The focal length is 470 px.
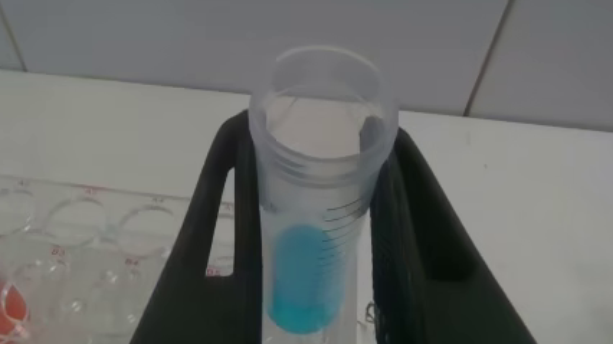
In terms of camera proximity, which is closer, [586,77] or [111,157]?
[111,157]

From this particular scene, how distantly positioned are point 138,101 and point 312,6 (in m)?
0.17

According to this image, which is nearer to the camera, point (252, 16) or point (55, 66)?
point (252, 16)

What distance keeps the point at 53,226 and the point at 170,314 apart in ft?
0.80

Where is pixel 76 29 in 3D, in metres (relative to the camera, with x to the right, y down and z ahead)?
(-0.194, -0.120, 0.375)

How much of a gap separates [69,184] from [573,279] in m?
0.34

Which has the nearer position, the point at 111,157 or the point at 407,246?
the point at 407,246

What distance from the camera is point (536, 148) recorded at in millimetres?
384

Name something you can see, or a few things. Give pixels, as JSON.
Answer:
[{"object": "clear tube rack", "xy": [89, 246]}]

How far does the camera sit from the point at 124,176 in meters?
0.34

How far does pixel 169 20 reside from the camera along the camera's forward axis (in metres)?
0.36

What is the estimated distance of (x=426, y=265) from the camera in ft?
0.28

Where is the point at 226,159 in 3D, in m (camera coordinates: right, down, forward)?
(-0.019, -0.003, 0.109)

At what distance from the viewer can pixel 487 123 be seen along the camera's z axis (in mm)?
403

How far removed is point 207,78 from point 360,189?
32.0 centimetres

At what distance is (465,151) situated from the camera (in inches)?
14.86

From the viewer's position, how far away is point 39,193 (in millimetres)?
300

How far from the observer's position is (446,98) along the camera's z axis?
1.301ft
